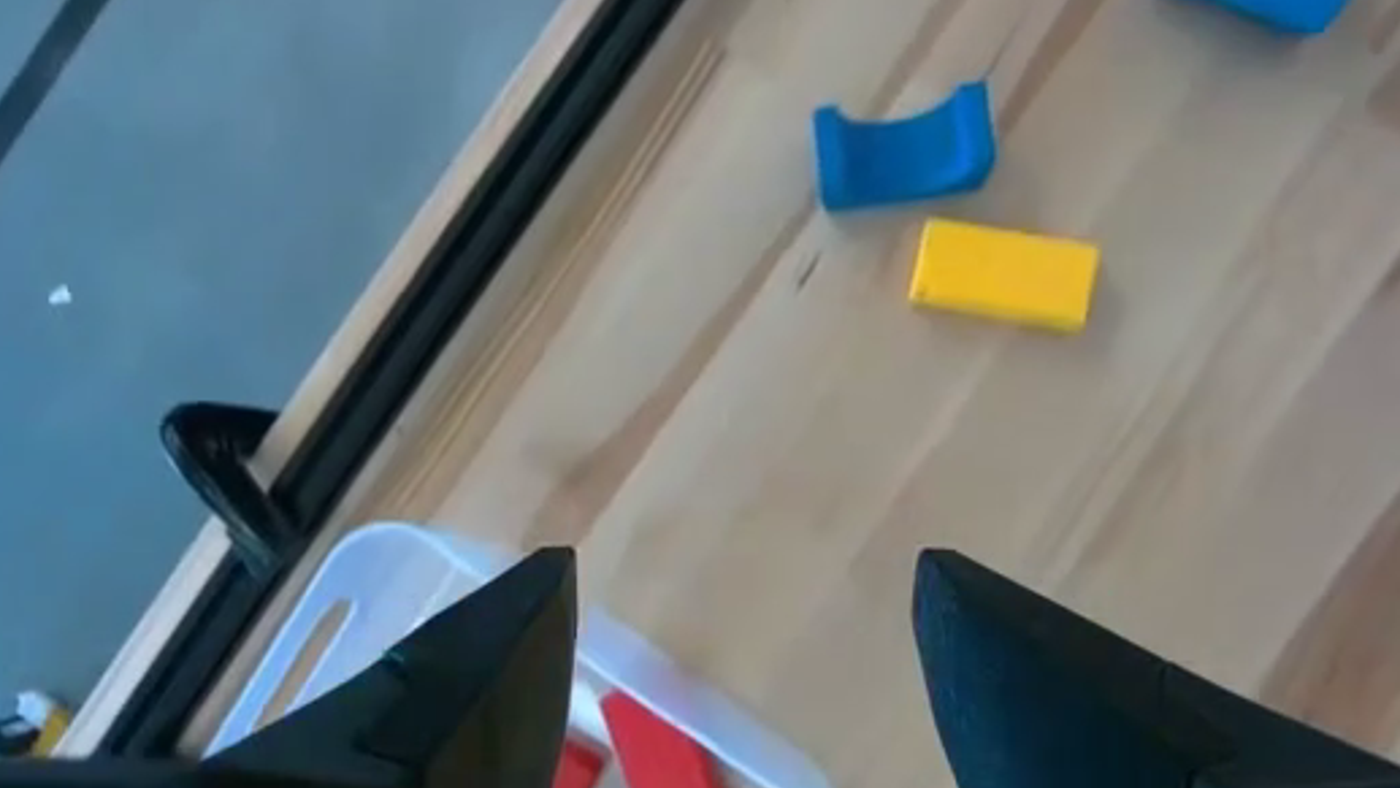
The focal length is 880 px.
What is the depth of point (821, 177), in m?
0.317
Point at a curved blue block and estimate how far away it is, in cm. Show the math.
Location: (919, 158)
Edges: (819, 161), (993, 133)
Size in pixels = √((993 - 819)² + (161 - 133)²) = 176 px
Actual size ≈ 6.1 cm
Depth = focal length × actual size / size in pixels = 880 × 6.1 / 176 = 30.5 cm
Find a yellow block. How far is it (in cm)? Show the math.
Location: (1014, 274)
Edges: (918, 258), (1088, 289)
Size in pixels = √((1088 - 918)² + (289 - 258)²) = 173 px
Actual size ≈ 6.0 cm
Depth = focal length × actual size / size in pixels = 880 × 6.0 / 173 = 30.5 cm
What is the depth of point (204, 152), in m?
1.431
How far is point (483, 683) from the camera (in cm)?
7.0
